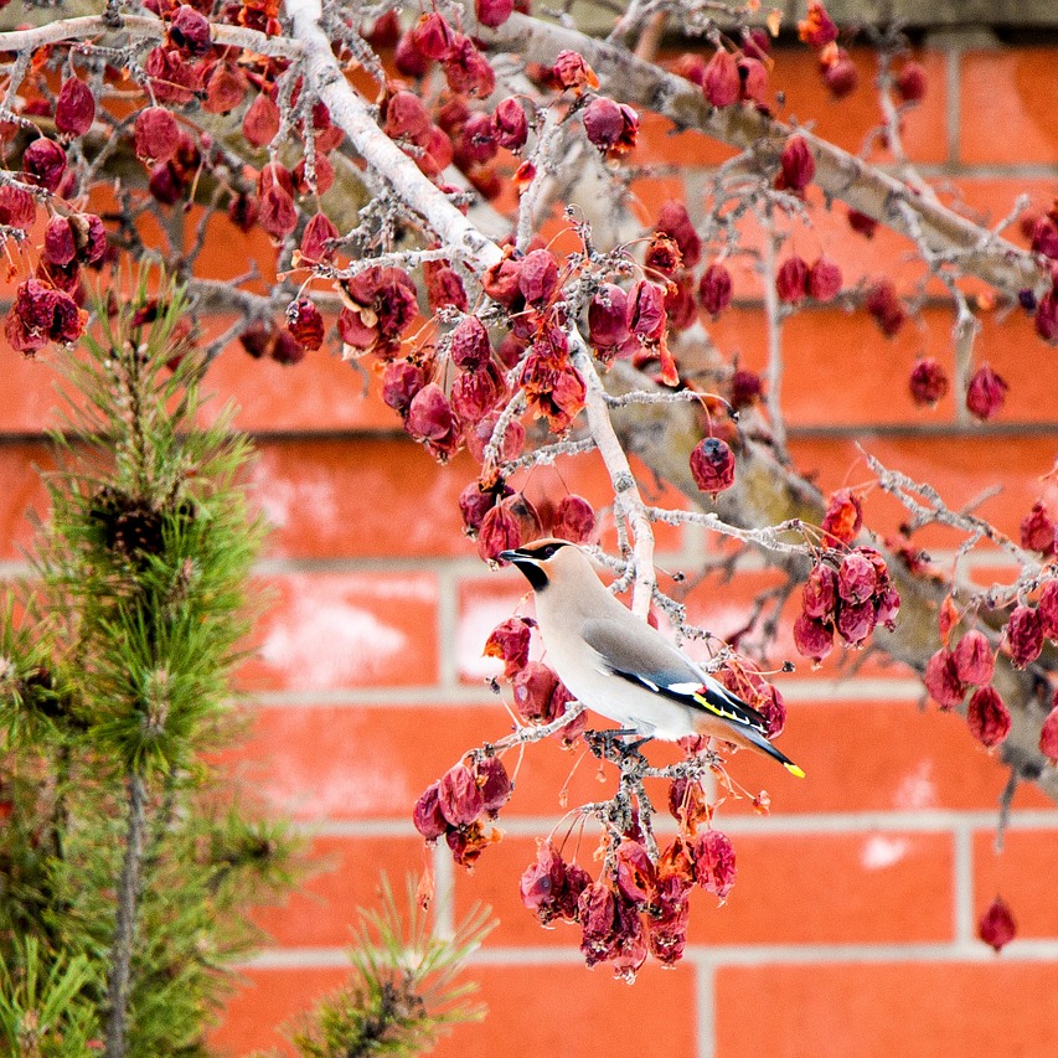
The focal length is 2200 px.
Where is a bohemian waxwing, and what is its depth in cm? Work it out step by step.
Pixel: (628, 656)
Endpoints: (500, 555), (803, 777)
Size in pixels = sqrt((803 - 500)^2 + (777 - 555)^2) = 376 px
Real size ≈ 18.5 cm
Depth = focal length * real size / size in pixels = 2200 * 18.5 / 376 = 108.2 cm
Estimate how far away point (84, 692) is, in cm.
136.5
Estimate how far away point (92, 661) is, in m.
1.393
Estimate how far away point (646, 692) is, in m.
1.081
